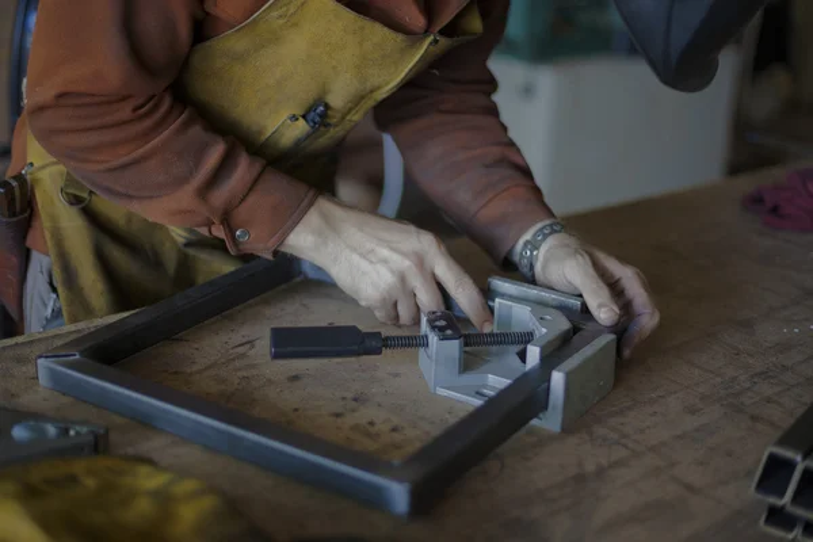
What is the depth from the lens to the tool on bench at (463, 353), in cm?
89.3
